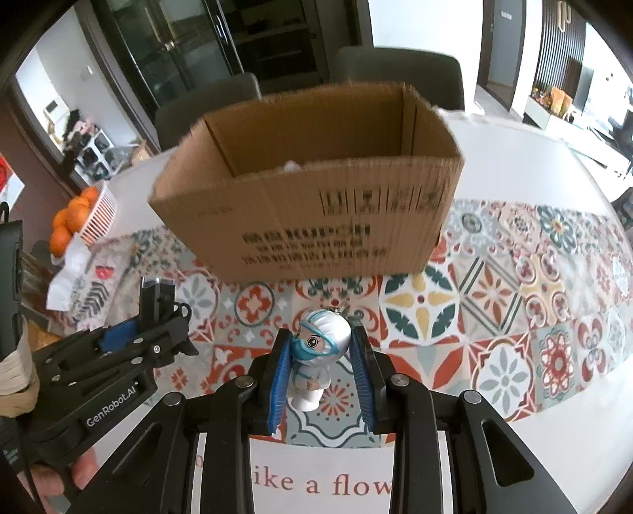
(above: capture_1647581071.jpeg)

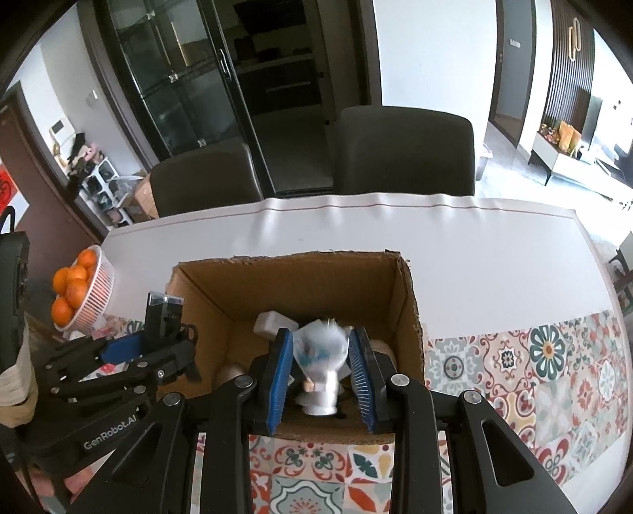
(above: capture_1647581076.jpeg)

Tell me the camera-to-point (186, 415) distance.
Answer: 6.4 cm
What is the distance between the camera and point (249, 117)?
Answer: 115.4 cm
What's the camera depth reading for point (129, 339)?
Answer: 13.8 cm
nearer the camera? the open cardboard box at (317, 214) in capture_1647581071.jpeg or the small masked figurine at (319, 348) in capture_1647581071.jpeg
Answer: the small masked figurine
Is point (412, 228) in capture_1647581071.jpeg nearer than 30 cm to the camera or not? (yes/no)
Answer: yes
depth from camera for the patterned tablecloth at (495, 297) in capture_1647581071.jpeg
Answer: 22.4 cm
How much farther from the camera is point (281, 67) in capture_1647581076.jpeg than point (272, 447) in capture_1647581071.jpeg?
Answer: 192.6 cm
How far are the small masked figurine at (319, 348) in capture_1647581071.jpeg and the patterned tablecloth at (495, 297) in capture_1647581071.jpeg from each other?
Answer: 23.1 cm
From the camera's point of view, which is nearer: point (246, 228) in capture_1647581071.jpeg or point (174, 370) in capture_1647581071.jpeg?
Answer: point (246, 228) in capture_1647581071.jpeg
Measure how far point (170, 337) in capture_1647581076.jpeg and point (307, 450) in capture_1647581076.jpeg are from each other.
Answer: 21.6 cm
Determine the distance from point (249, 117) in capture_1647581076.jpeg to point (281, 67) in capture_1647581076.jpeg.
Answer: 183.0 cm
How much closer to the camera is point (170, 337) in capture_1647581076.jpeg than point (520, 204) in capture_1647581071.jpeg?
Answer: 12.2 cm
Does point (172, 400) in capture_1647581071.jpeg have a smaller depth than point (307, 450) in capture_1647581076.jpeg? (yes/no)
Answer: yes
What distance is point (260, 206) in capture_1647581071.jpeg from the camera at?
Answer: 15.6 cm
